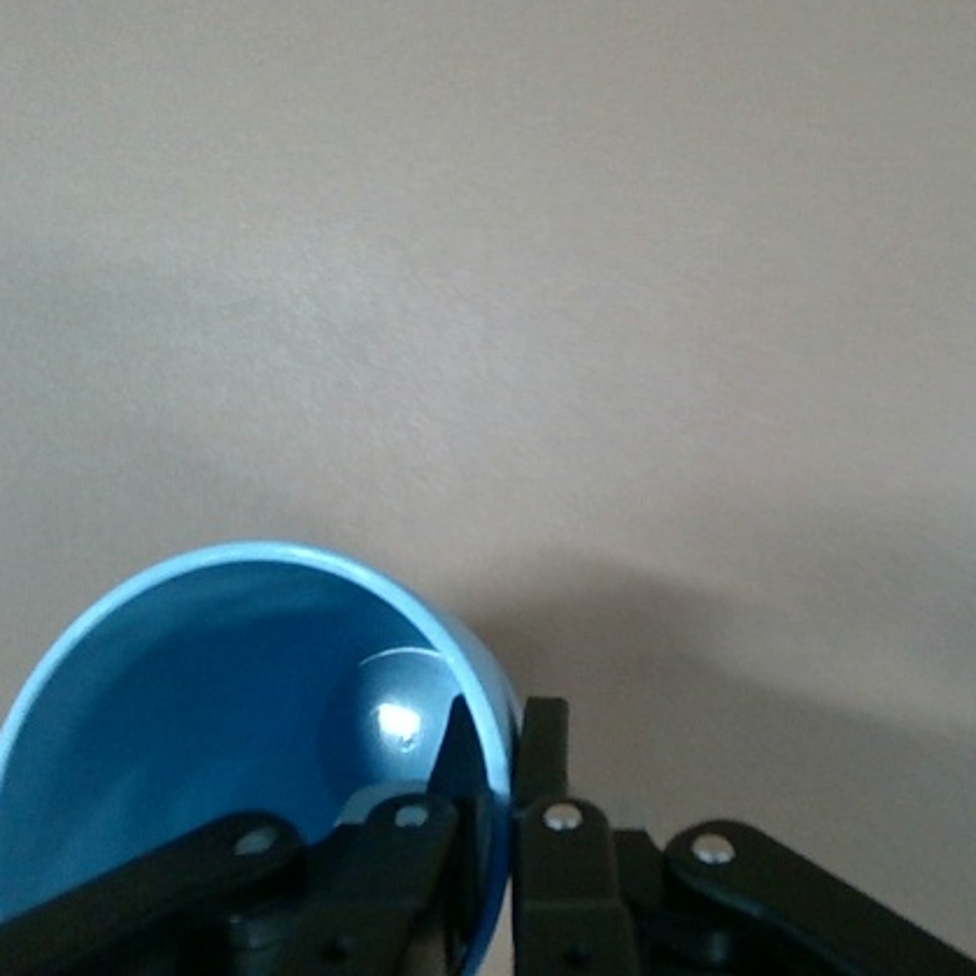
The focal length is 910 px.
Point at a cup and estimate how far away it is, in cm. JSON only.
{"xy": [262, 674], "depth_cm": 19.1}
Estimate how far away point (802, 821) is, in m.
0.24
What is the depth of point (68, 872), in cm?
14.6
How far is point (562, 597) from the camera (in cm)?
24.5
